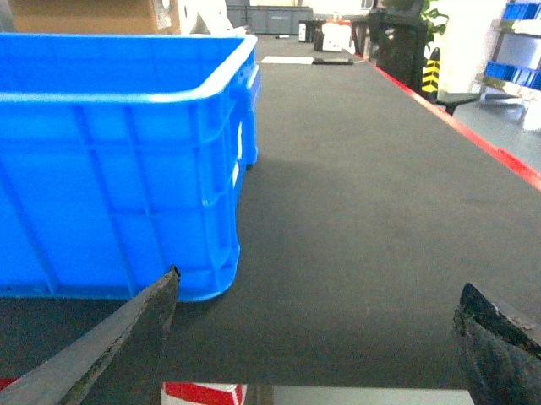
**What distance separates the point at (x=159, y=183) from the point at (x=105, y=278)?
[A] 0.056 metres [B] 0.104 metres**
[B]

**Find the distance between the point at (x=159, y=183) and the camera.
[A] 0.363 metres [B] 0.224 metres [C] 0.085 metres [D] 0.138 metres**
[B]

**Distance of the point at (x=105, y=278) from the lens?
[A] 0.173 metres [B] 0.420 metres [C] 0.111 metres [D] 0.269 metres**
[D]

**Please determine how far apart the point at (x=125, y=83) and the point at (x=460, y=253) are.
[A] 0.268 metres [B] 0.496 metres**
[B]

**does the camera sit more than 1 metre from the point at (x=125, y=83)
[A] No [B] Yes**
[A]

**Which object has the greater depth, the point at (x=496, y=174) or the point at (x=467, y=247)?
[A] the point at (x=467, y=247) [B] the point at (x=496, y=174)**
[B]

